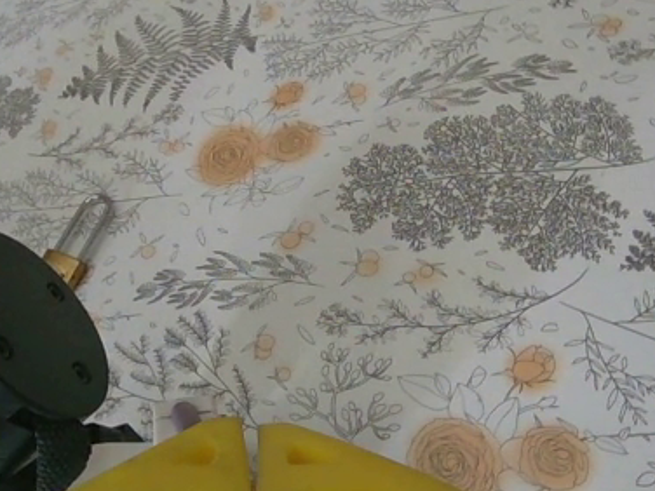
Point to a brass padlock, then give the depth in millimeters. [77, 244], 417 mm
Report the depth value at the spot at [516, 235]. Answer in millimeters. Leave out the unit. 355
